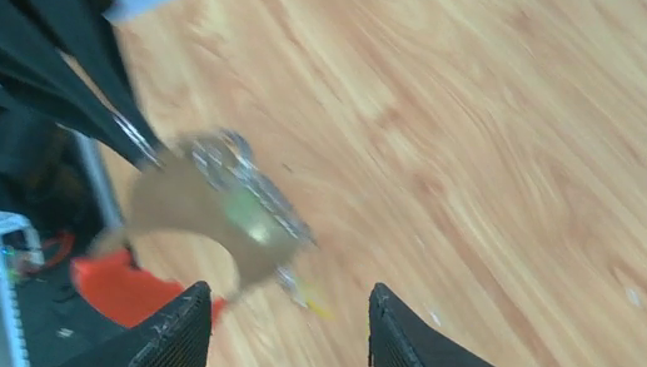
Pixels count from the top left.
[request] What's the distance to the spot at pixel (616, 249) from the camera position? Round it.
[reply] 0.44 m.
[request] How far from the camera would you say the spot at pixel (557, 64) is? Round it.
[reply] 0.55 m.
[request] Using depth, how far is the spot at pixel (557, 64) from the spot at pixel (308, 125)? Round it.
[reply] 0.26 m.
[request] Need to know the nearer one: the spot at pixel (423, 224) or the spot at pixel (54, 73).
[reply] The spot at pixel (54, 73).
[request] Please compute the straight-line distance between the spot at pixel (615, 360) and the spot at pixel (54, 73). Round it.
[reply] 0.41 m.
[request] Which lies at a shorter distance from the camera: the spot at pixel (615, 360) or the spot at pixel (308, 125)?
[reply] The spot at pixel (615, 360).
